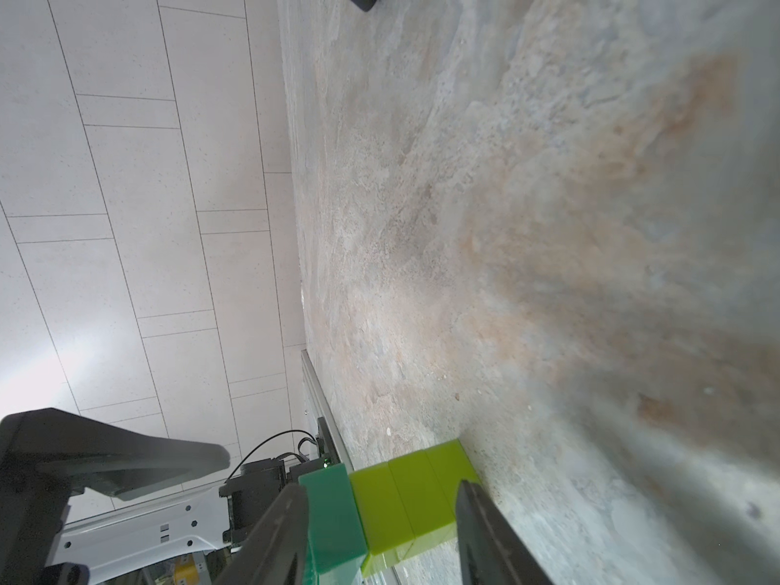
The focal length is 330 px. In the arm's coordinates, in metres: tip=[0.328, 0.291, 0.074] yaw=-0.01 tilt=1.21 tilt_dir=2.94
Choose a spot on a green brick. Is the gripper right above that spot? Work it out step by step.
Green brick: at (386, 525)
Spot straight below the gripper: (539, 446)
Offset right in the image ≈ -0.028 m
Offset up in the image ≈ -0.043 m
Image right, in the arm's axes = (cos(yaw), sin(yaw)) = (cos(-0.01), sin(-0.01)) = (1.000, -0.010)
Image up, in the arm's axes = (-sin(yaw), cos(yaw)) = (0.010, 1.000)
Move = offset right * image right + offset up * image up = -0.028 * (1.000, -0.010) + (-0.043) * (0.010, 1.000) = (-0.028, -0.043) m
Goal = tip + move = (0.328, 0.291) + (-0.028, -0.043) = (0.300, 0.248) m
Distance to move = sqrt((-0.028)^2 + (-0.043)^2) = 0.051 m
Lined up (within 0.02 m)? 0.051 >= 0.02, so no
